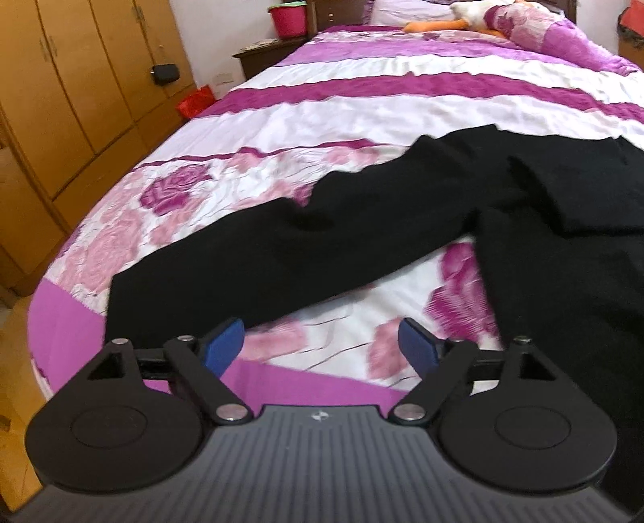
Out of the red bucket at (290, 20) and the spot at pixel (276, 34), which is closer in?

The red bucket at (290, 20).

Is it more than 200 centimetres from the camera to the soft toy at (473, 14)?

No.

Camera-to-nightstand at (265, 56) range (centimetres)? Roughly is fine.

~156 centimetres.

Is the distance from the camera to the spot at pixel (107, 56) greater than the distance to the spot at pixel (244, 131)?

Yes.

